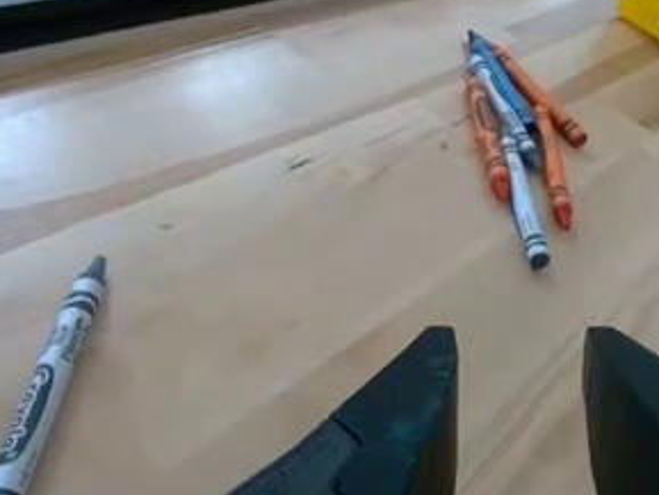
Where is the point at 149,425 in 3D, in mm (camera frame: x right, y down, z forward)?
(-46, 47, 208)

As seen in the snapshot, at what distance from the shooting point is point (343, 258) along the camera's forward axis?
0.267 meters

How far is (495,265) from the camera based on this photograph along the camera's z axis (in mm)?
281

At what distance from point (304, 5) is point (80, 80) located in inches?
5.37

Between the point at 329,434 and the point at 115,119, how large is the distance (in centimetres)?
24.8

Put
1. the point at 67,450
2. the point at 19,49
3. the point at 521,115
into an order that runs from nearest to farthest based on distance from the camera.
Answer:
1. the point at 67,450
2. the point at 19,49
3. the point at 521,115

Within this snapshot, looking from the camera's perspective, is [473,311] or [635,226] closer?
[473,311]

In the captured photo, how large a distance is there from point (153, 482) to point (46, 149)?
0.134 m

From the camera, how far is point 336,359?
234mm

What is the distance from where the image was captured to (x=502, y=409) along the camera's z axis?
0.759 ft

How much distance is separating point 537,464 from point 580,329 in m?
0.064

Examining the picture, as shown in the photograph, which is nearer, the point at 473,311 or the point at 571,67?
the point at 473,311

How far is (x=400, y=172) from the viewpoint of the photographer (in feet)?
1.021

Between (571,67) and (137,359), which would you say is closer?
(137,359)

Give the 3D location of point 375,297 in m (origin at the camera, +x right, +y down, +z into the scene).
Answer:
(0.017, 0.017, 0.257)

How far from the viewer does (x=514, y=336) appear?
0.256 metres

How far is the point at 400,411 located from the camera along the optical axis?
7.6 centimetres

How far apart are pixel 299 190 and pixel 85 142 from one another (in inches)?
3.04

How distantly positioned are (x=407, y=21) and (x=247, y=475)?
0.949 feet

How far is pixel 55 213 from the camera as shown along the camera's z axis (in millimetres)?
256

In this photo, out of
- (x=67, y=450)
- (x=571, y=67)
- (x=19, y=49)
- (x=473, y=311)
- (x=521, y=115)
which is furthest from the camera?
(x=571, y=67)

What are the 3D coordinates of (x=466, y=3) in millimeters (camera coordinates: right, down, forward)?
(85, -152, 449)

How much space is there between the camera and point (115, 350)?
0.729 feet
